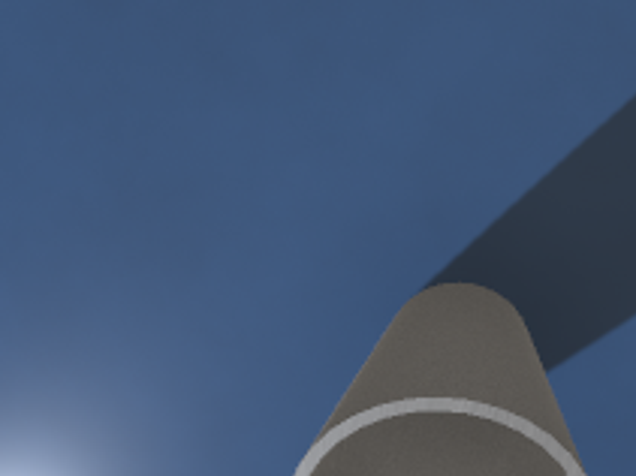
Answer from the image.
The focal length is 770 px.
Say the depth of point x=381, y=293. Tell me briefly.
Estimated at 0.256 m.
Say the depth of point x=592, y=200. Tell me briefly.
Estimated at 0.233 m.
Say the depth of point x=444, y=55. Tell me briefly.
Estimated at 0.232 m.
Say the depth of point x=287, y=426. Tell me briefly.
Estimated at 0.276 m.
Say the depth of point x=580, y=296. Tell me briefly.
Estimated at 0.241 m.
What's the length of the vector from point x=444, y=55 to point x=592, y=200? Tell me briefly.
It comes to 0.065 m.
How far from point x=381, y=293 is point x=287, y=426? Tell me briefly.
About 0.063 m, straight-line.
